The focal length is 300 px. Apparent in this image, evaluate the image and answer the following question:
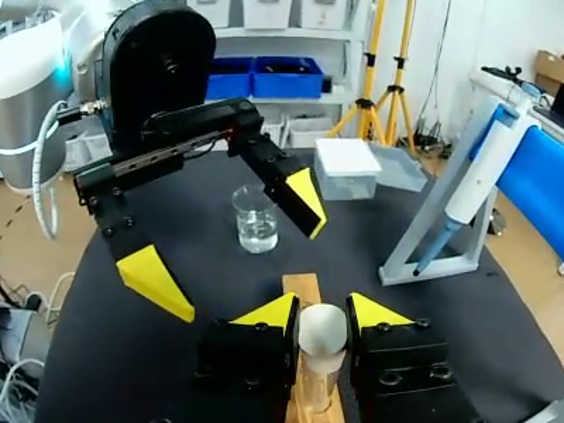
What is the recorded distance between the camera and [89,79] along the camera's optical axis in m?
0.182

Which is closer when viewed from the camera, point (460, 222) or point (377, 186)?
point (460, 222)

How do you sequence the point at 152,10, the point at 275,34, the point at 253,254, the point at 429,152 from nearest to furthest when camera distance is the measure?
1. the point at 152,10
2. the point at 253,254
3. the point at 275,34
4. the point at 429,152

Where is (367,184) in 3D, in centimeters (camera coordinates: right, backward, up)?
(15.5, -52.5, 5.0)

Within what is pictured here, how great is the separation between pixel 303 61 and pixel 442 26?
1.211 m

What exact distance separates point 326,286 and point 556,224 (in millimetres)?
295

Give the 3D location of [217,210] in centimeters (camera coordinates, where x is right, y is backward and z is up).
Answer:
(-11.5, -52.3, 0.0)

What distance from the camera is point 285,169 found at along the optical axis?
182mm

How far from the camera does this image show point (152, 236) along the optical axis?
0.467 m

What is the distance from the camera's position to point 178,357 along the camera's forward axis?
1.015 ft

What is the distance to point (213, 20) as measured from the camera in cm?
142.8

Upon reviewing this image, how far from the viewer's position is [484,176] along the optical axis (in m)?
0.214

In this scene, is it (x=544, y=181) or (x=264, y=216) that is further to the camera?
(x=264, y=216)

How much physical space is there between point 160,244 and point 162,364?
0.674ft

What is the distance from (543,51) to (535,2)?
54.2 cm

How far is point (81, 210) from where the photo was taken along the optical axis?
5.523 feet

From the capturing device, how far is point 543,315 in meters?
1.022

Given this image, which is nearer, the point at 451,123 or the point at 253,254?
the point at 253,254

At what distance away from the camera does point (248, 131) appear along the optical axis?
0.201 meters

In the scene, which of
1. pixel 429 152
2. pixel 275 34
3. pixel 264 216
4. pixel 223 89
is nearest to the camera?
pixel 264 216

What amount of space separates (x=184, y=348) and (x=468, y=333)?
36.1cm

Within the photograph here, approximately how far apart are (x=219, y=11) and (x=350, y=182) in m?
1.467

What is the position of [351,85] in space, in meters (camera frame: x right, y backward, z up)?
(0.480, -1.939, 0.897)
